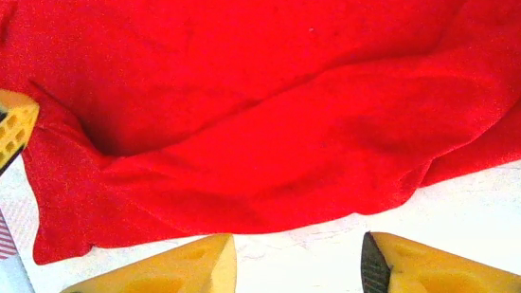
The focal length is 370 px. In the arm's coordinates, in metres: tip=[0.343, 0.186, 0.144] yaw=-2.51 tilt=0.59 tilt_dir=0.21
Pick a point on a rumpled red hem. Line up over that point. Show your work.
Rumpled red hem: at (307, 197)
Spot straight below the gripper: (421, 131)
Error right in the image ≈ -0.069 m
Error up in the image ≈ -0.055 m
Image right, in the arm's axes = (cos(yaw), sin(yaw)) = (cos(-2.51), sin(-2.51)) = (-0.807, -0.590)
Image up, in the arm's axes = (-sin(yaw), cos(yaw)) = (0.590, -0.807)
Move = error right · image right + error up · image up = -0.069 · (-0.807, -0.590) + (-0.055) · (0.590, -0.807) = (0.023, 0.085) m
New position = tip + move = (0.343, 0.186) + (0.023, 0.085) = (0.366, 0.271) m
Length of the move = √(0.023² + 0.085²) = 0.088 m
Lined up to begin with (within 0.02 m)? 0.088 ≥ 0.02, so no
